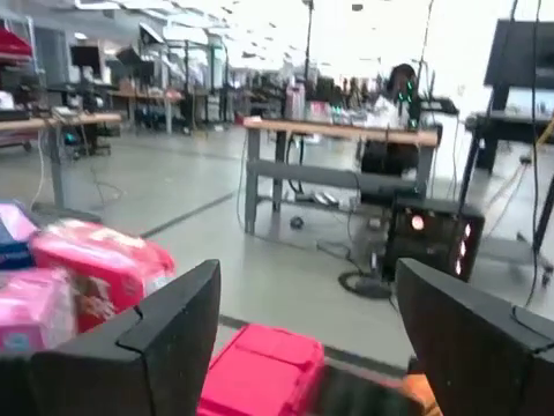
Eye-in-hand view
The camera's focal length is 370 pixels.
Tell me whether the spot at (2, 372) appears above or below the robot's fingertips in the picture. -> below
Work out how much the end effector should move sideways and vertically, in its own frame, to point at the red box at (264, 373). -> left 1.3 centimetres / down 6.9 centimetres
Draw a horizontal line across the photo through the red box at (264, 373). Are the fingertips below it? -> no
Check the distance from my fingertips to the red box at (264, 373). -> 7.8 centimetres
